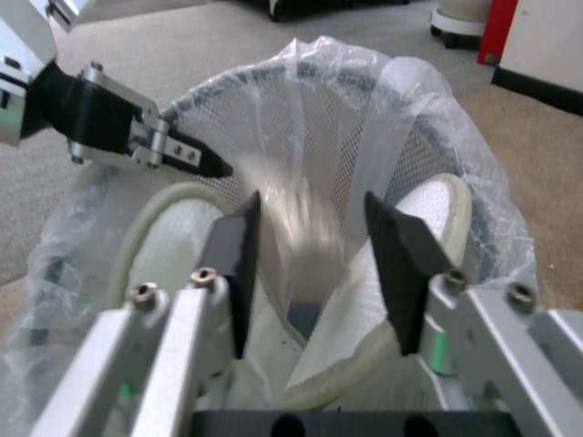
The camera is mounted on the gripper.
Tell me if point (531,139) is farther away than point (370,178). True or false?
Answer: True.
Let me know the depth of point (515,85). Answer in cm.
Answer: 103.4 centimetres.
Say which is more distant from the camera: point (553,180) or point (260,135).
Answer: Point (553,180).
